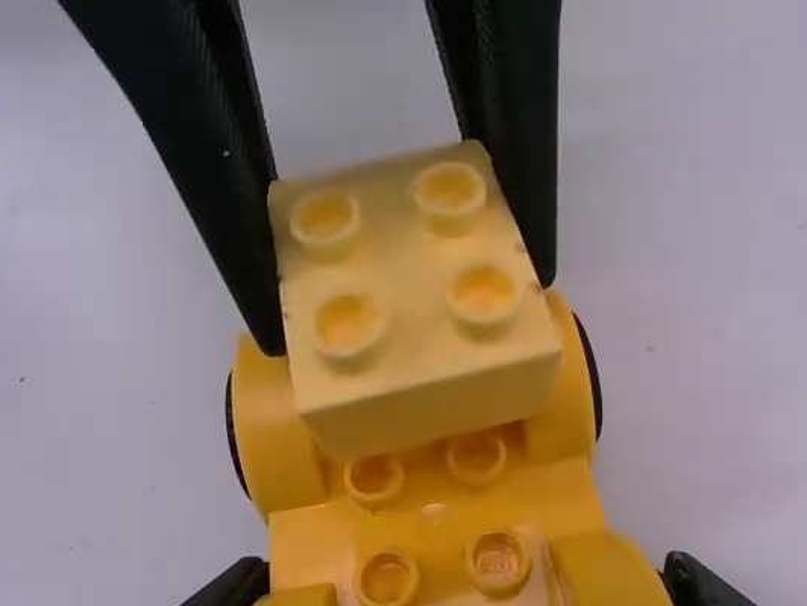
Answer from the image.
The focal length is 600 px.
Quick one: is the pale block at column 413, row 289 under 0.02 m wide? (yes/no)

no

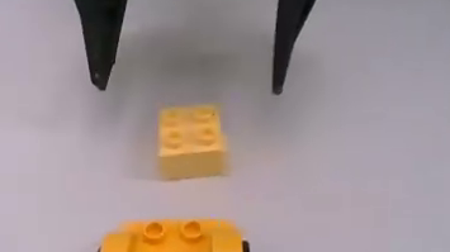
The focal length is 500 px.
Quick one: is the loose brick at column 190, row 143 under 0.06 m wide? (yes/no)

yes

